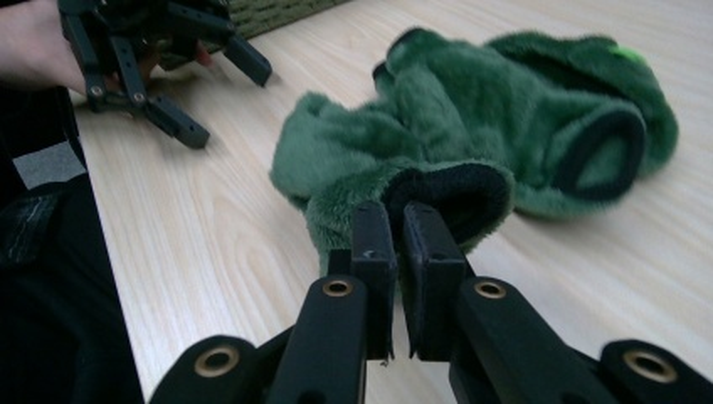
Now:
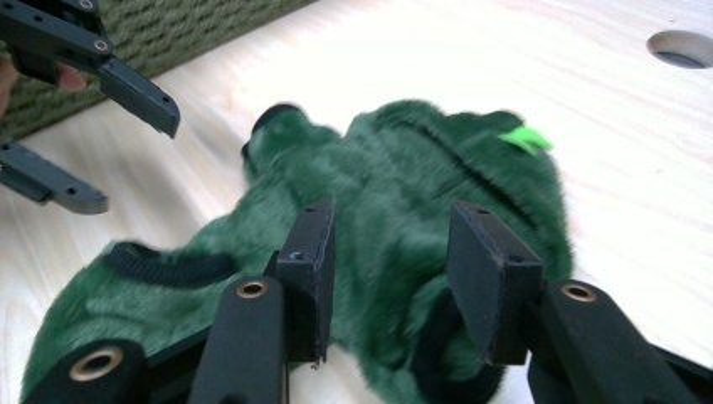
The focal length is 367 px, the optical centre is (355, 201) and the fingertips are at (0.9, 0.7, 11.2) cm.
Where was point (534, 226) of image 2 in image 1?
[639, 106]
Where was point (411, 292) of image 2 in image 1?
[551, 134]
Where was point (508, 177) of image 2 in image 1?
[610, 69]
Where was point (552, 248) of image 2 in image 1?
[659, 121]
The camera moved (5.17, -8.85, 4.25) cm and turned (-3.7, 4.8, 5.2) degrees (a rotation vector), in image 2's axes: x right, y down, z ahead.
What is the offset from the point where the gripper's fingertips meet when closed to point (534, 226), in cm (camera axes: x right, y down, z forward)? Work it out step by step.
Match in image 1: (639, 106)
Lens distortion: small
With the camera's turn undone = (639, 106) rotated by (3.7, -4.8, -5.2) degrees = (588, 63)
Shift in y = 63 - 226 = -163 px
Pixels from centre = 63 - 201 = -138 px
Depth = (focal length · move down - pixels from centre · move ahead) / shift = (367 · (-8.85) - (-138) · 4.25) / (-163) = (-3247.95 - (-586.5)) / (-163) = -2661.45 / (-163) = 16.3 cm
Right of the camera = (x - centre x) · depth / focal length = (534 - 355) · 16.3 / 367 = 8.0 cm
Down from the camera = (y - centre y) · depth / focal length = (226 - 201) · 16.3 / 367 = 1.1 cm
Offset = (right, down, depth) - fingertips = (8.0, 1.1, 16.3) - (0.9, 0.7, 11.2) = (7.1, 0.4, 5.1) cm
Would the fingertips close on that exact spot? no
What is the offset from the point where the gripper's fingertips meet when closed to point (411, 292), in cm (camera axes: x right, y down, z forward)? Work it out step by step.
Match in image 1: (551, 134)
Lens distortion: small
With the camera's turn undone = (551, 134) rotated by (3.7, -4.8, -5.2) degrees = (508, 97)
Shift in y = 97 - 292 = -195 px
Pixels from centre = 97 - 201 = -104 px
Depth = (focal length · move down - pixels from centre · move ahead) / shift = (367 · (-8.85) - (-104) · 4.25) / (-195) = (-3247.95 - (-442)) / (-195) = -2805.95 / (-195) = 14.4 cm
Right of the camera = (x - centre x) · depth / focal length = (411 - 355) · 14.4 / 367 = 2.2 cm
Down from the camera = (y - centre y) · depth / focal length = (292 - 201) · 14.4 / 367 = 3.6 cm
Offset = (right, down, depth) - fingertips = (2.2, 3.6, 14.4) - (0.9, 0.7, 11.2) = (1.3, 2.9, 3.2) cm
Would the fingertips close on that exact spot? no
